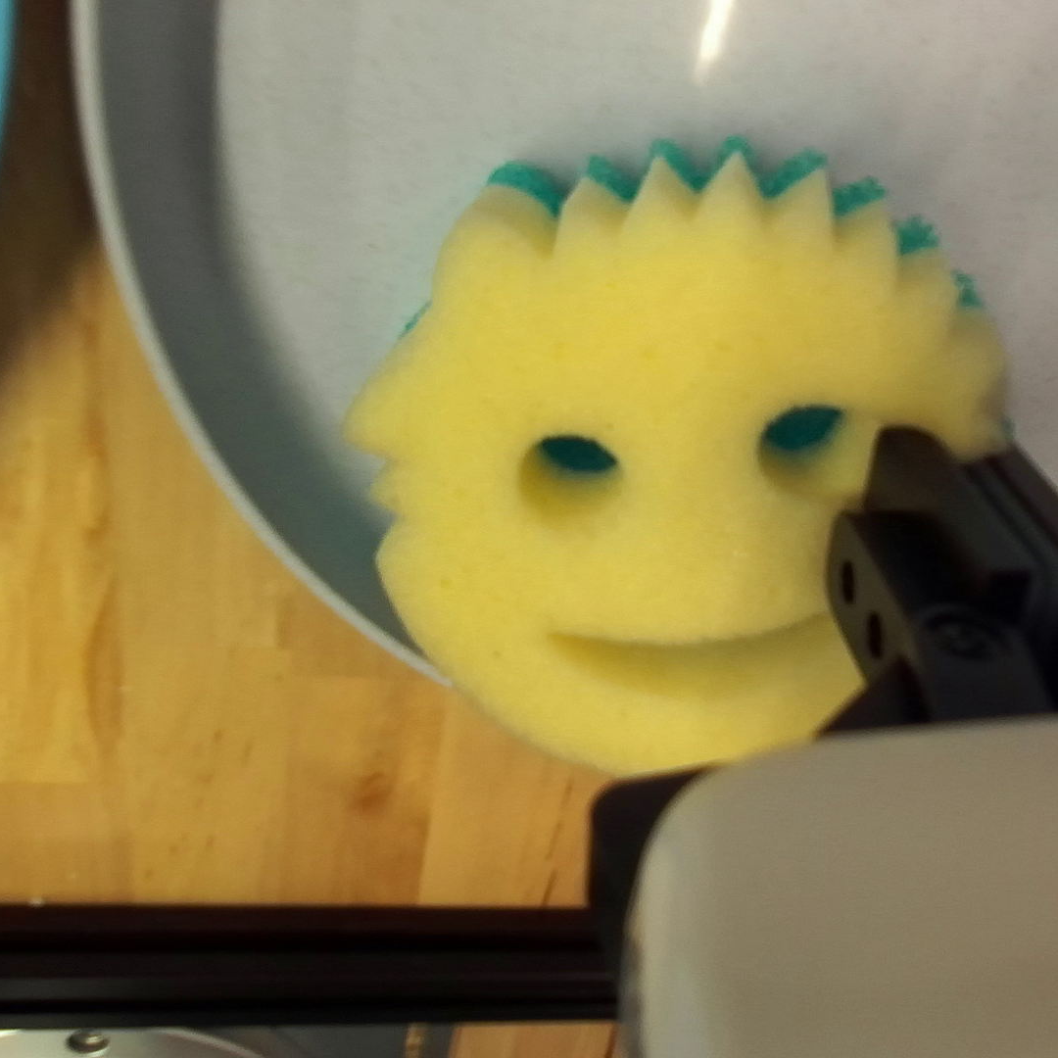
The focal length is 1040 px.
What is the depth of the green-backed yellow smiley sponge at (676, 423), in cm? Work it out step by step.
Real size: about 9.8 cm
Endpoints: (500, 723), (825, 171)
Size in pixels = sqrt((825 - 500)^2 + (723 - 171)^2) = 641 px
Distance = focal length * real size / size in pixels = 1040 * 9.8 / 641 = 15.9 cm
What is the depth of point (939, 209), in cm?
18.5
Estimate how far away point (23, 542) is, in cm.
20.3
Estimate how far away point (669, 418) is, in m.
0.148
